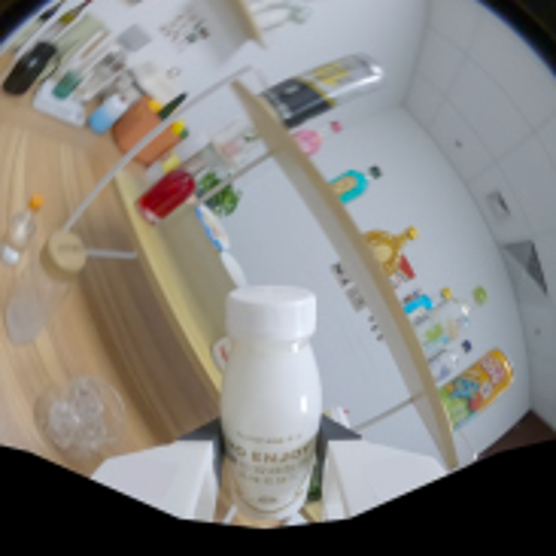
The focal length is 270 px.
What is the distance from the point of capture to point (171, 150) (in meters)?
0.696

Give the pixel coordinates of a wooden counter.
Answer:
(1,177)

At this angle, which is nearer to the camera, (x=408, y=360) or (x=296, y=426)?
(x=296, y=426)

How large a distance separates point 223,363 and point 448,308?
0.710ft

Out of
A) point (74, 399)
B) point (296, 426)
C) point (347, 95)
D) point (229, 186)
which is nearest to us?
point (296, 426)

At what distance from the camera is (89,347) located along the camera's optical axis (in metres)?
0.268

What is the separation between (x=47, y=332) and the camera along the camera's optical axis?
214 mm

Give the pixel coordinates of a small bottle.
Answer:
[19,229]

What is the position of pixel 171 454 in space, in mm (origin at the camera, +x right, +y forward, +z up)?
(-38, 75, -64)

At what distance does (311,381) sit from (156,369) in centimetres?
35.0

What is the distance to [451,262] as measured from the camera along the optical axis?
6.028 ft

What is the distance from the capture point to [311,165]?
200 mm

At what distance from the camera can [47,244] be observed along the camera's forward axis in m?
0.136

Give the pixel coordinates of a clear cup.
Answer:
(22, 314)

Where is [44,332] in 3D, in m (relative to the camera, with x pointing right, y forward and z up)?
(-0.268, 0.210, -0.059)

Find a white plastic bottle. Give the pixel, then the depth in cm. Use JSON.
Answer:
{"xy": [268, 390], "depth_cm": 9.1}

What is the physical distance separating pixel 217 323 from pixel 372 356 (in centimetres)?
194.0

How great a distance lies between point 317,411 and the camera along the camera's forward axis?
10.0 cm

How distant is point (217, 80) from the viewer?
0.927 meters

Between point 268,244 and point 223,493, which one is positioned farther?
point 268,244

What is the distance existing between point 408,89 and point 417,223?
1234 mm
